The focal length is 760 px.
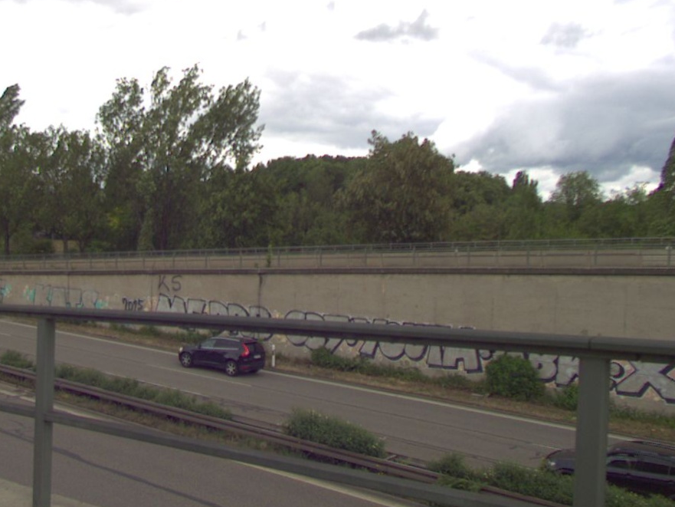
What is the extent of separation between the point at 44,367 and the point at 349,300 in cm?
1561

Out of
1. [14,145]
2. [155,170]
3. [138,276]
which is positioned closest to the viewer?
[138,276]

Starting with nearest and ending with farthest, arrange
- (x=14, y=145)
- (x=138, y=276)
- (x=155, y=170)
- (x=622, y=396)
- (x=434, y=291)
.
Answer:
1. (x=622, y=396)
2. (x=434, y=291)
3. (x=138, y=276)
4. (x=155, y=170)
5. (x=14, y=145)

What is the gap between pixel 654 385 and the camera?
32.1 meters

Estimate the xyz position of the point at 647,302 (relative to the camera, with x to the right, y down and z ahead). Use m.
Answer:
(11.40, 1.78, 32.27)

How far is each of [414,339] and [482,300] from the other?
3.63 metres

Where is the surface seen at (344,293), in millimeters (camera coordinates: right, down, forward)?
(232, 1878, 38566)

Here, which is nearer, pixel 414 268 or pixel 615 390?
pixel 615 390

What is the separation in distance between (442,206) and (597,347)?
1516 centimetres

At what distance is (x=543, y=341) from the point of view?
34.0m

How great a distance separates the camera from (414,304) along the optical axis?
36758mm

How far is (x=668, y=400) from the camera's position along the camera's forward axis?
31921mm

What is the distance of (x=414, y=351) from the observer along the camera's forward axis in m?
36.8

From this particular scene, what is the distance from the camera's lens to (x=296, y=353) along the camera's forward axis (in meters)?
39.9

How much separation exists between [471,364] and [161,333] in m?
18.4

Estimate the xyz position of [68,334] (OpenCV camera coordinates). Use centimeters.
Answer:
(-1661, 495, 4548)

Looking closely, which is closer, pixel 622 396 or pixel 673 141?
pixel 622 396

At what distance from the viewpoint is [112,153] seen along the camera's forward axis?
6117 centimetres

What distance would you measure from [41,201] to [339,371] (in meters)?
32.9

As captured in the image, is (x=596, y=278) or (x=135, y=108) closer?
(x=596, y=278)

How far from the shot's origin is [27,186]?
58025 mm

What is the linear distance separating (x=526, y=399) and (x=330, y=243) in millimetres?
28838

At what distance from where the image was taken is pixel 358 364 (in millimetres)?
38060
